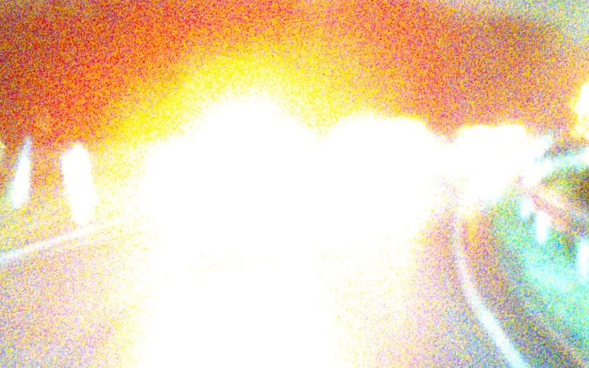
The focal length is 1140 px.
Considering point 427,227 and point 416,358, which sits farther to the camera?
point 427,227

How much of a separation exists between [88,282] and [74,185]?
8.43 meters

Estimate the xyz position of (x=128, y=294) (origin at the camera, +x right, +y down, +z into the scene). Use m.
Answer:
(-1.51, 0.95, 10.38)

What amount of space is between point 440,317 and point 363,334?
1.01 meters

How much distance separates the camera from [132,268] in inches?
475

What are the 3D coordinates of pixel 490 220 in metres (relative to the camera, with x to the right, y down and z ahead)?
(3.04, 0.53, 17.84)

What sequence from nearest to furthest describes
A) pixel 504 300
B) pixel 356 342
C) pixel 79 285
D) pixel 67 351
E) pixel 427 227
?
1. pixel 67 351
2. pixel 356 342
3. pixel 504 300
4. pixel 79 285
5. pixel 427 227

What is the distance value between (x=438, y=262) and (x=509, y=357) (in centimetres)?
493

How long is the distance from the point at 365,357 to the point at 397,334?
92cm

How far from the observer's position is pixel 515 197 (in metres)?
21.6

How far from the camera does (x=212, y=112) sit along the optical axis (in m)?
11.7

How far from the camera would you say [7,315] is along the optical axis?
912cm

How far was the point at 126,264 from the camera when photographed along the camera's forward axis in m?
12.3

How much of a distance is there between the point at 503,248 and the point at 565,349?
615 cm

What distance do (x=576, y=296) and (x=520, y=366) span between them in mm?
2367

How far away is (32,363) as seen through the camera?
7269 millimetres

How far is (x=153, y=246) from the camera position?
11.7m

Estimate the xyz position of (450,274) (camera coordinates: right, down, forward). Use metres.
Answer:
(1.61, 0.89, 11.90)

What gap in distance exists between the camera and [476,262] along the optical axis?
12.9 metres

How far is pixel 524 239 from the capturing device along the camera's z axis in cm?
1447

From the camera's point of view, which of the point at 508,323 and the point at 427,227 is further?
the point at 427,227

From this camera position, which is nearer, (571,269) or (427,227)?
(571,269)

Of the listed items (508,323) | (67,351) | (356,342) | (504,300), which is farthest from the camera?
(504,300)
